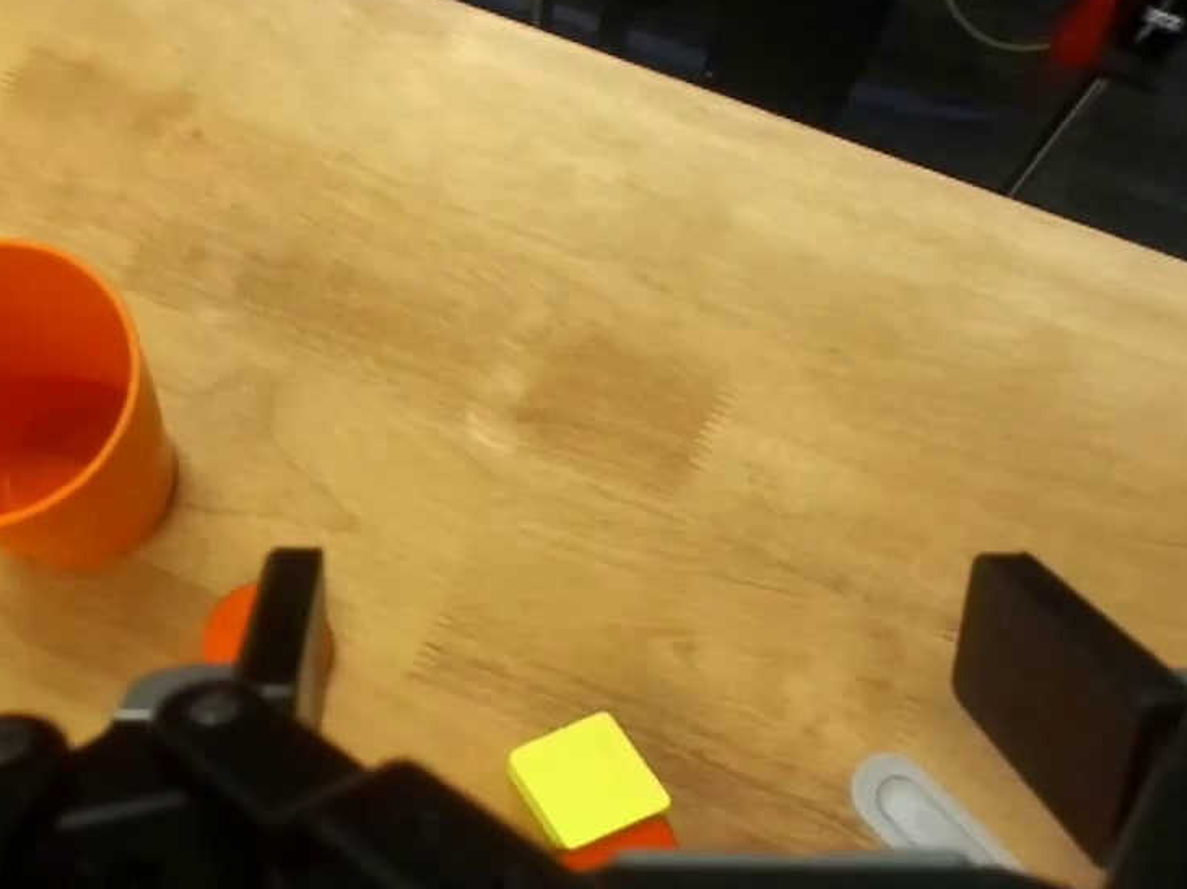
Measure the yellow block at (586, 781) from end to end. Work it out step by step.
True span ≈ 3.1 cm
Endpoints: (530, 806), (642, 757)
Span in pixels = √((642 - 530)² + (806 - 757)²) = 122 px
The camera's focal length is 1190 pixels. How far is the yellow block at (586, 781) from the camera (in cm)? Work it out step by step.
Depth = focal length × true span / span in pixels = 1190 × 3.1 / 122 = 30.2 cm
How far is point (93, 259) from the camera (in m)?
0.394
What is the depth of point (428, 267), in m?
0.387
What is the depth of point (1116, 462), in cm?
35.7
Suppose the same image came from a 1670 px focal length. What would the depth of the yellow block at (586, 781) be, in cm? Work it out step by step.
Depth = focal length × true span / span in pixels = 1670 × 3.1 / 122 = 42.4 cm
